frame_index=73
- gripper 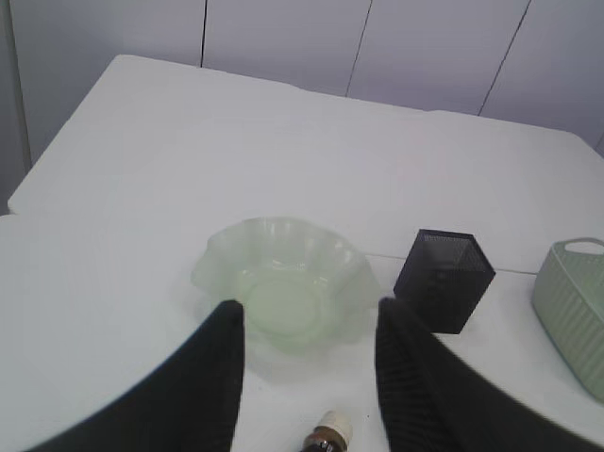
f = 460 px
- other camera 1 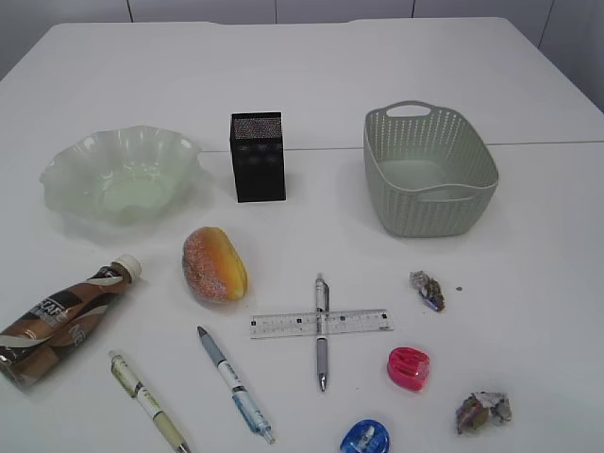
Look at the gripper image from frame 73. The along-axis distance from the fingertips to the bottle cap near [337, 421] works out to 0.226 m.
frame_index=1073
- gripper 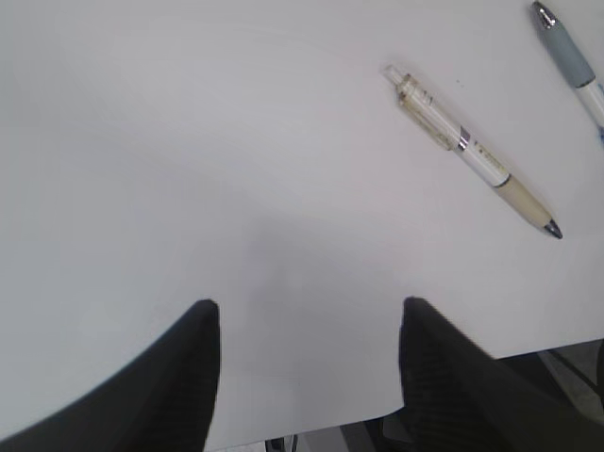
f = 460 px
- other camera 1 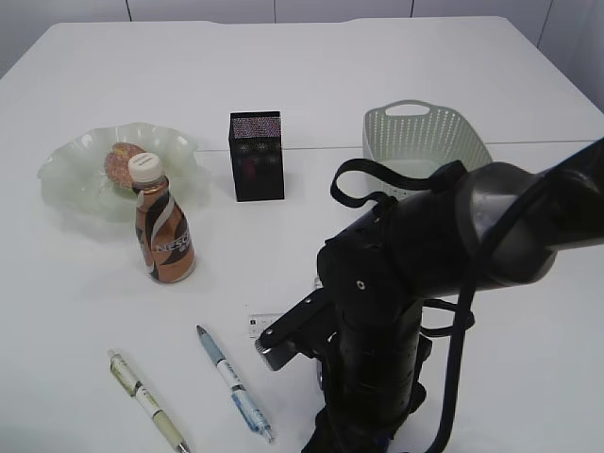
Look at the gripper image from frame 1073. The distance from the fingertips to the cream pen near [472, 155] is 0.190 m.
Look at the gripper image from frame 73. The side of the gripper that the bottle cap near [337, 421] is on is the right.
